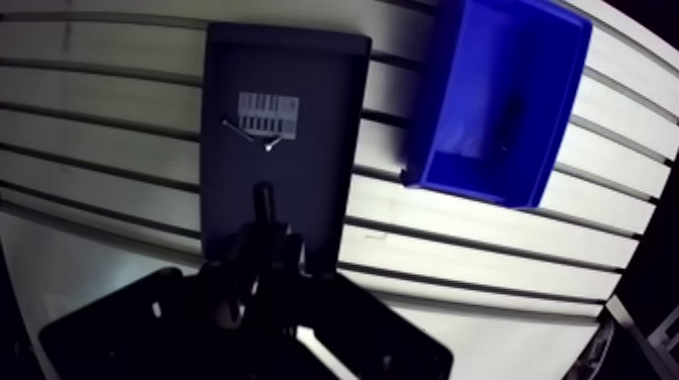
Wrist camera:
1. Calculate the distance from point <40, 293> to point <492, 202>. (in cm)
56.0 cm.
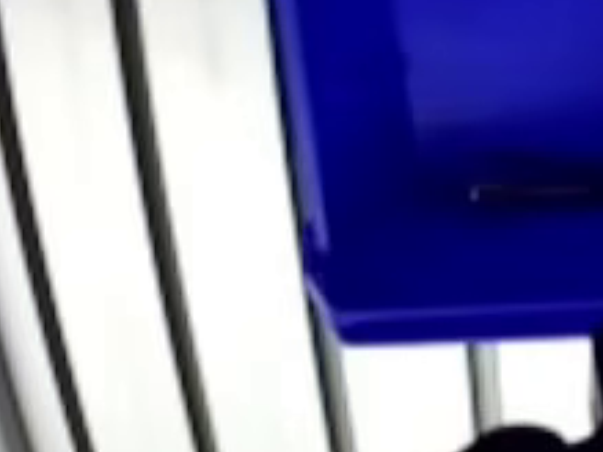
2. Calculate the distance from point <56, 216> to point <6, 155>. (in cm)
2.7 cm.
